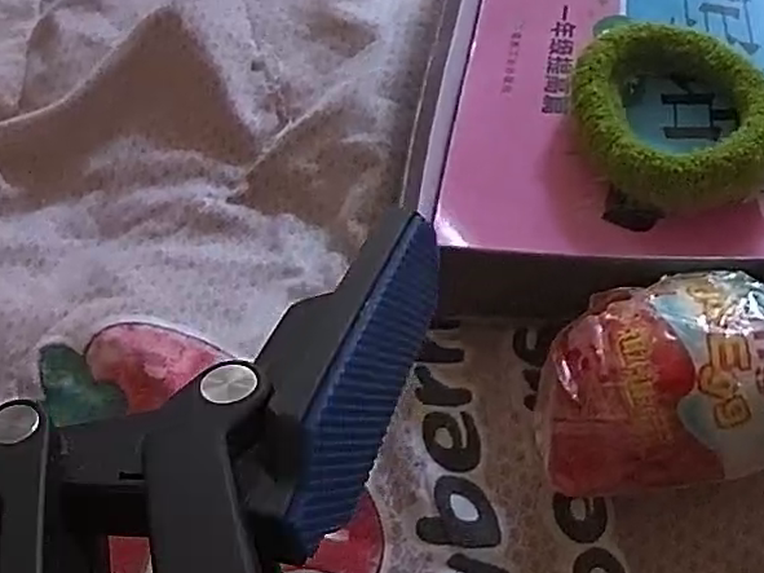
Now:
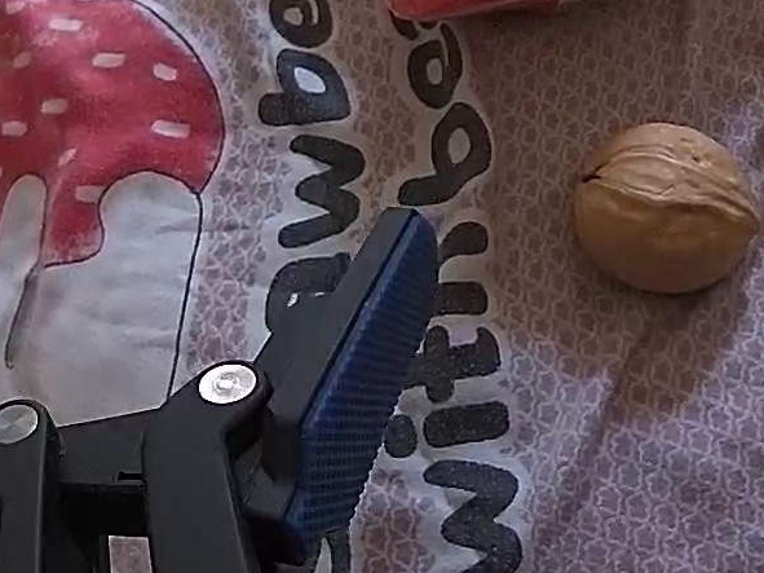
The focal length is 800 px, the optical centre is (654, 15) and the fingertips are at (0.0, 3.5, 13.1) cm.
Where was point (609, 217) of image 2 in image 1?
out of view
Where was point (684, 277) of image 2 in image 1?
out of view
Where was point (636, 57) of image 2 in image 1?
[754, 505]
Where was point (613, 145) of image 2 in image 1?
out of view
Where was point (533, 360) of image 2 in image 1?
out of view
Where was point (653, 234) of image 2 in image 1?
out of view
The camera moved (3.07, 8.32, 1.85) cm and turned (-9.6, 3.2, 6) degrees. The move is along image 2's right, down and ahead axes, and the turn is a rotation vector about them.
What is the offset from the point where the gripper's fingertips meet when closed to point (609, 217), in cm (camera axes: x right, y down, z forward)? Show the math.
In image 1: out of view, so can't triangulate
Depth by eye ≈ 13.8 cm
Right of the camera = (x − centre x) × depth / focal length = (609 − 654) × 13.8 / 800 = -0.8 cm
Down from the camera = (y − centre y) × depth / focal length = (217 − 15) × 13.8 / 800 = 3.5 cm
Offset = (right, down, depth) − fingertips = (-0.8, 3.5, 13.8) − (0.0, 3.5, 13.1) = (-0.8, 0.0, 0.7) cm
Is that point where the fingertips would close? maybe
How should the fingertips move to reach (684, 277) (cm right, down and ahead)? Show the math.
In image 1: out of view, so can't triangulate
Depth by eye ≈ 13.9 cm
Right of the camera = (x − centre x) × depth / focal length = (684 − 654) × 13.9 / 800 = 0.5 cm
Down from the camera = (y − centre y) × depth / focal length = (277 − 15) × 13.9 / 800 = 4.6 cm
Offset = (right, down, depth) − fingertips = (0.5, 4.6, 13.9) − (0.0, 3.5, 13.1) = (0.5, 1.1, 0.8) cm
Is that point where the fingertips would close? maybe
